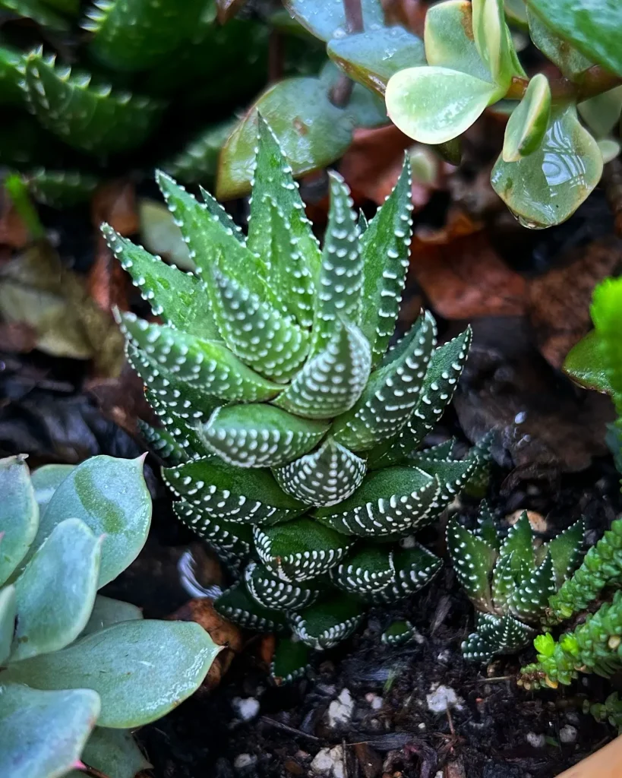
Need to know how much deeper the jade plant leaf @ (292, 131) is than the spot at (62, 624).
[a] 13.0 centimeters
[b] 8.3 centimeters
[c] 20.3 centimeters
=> b
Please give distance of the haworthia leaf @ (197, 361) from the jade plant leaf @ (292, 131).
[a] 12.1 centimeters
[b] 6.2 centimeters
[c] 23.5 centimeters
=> a
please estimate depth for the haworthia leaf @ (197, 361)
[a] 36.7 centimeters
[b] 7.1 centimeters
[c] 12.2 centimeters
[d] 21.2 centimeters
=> d
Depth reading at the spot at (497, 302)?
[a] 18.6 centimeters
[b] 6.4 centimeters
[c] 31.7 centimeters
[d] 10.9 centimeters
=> c
